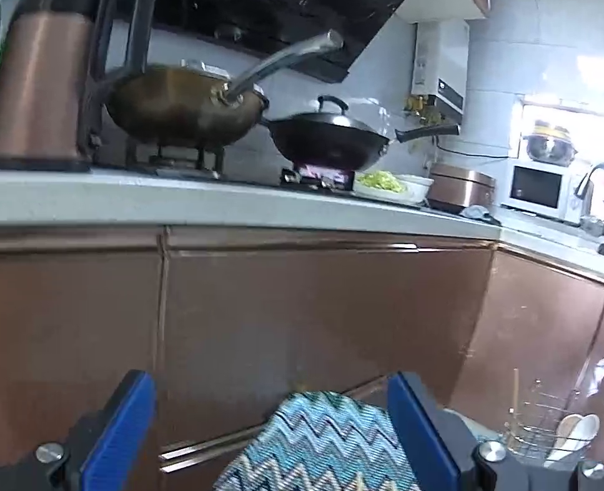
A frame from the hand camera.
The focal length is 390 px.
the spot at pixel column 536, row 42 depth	149.5cm
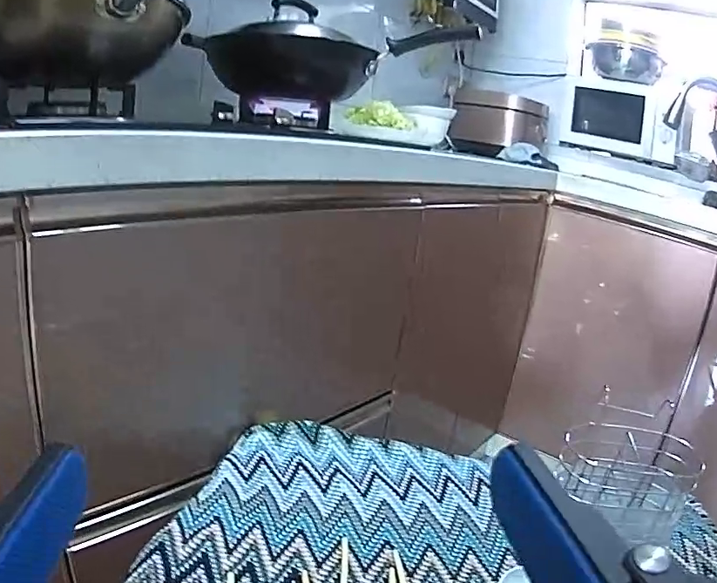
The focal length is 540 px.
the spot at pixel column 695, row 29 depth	137.3cm
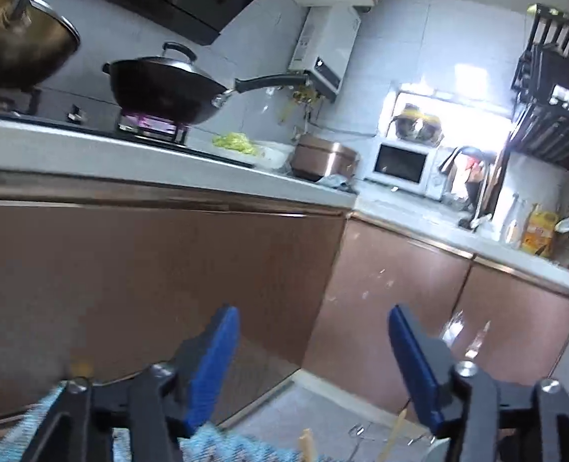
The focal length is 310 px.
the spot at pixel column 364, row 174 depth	155.7cm
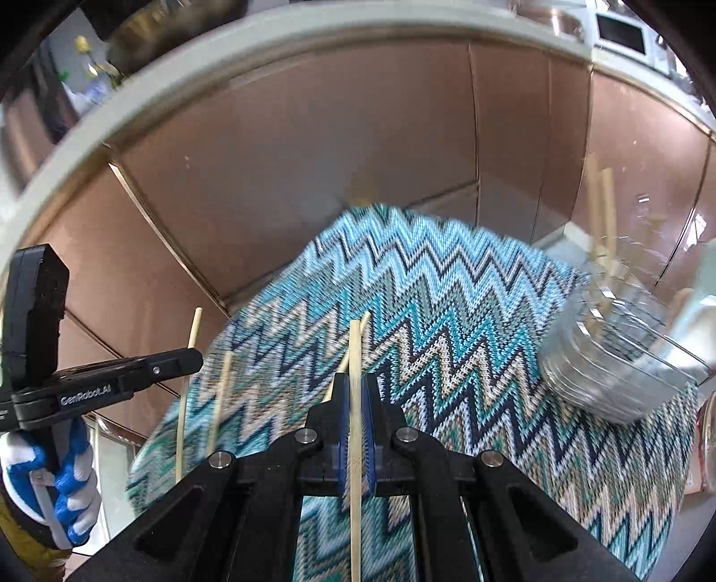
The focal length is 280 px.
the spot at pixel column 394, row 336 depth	27.6cm
